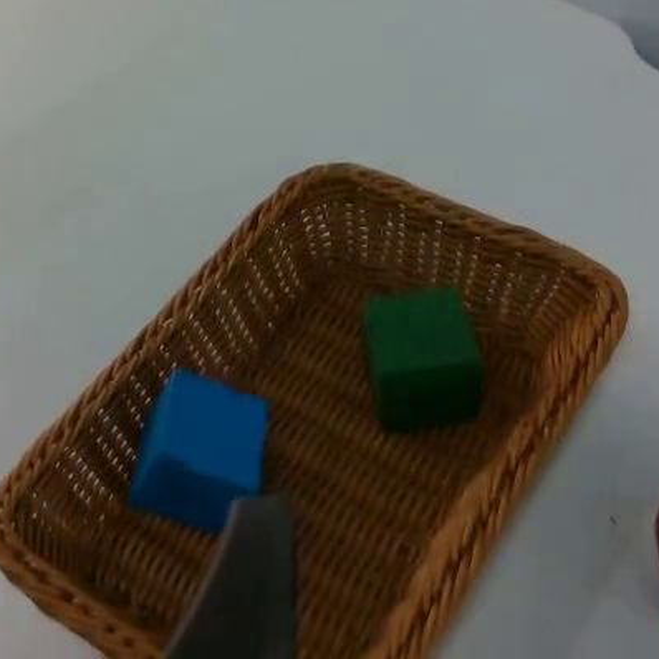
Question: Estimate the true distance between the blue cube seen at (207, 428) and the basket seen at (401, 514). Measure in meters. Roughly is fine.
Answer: They're about 0.11 meters apart.

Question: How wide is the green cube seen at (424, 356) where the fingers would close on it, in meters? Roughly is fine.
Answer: 0.05 meters wide.

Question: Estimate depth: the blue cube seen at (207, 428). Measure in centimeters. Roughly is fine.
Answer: Maybe 46 centimeters.

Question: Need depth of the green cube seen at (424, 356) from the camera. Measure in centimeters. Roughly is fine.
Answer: I'd estimate 49 centimeters.

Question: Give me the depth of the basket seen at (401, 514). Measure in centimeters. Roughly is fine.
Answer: Approximately 49 centimeters.

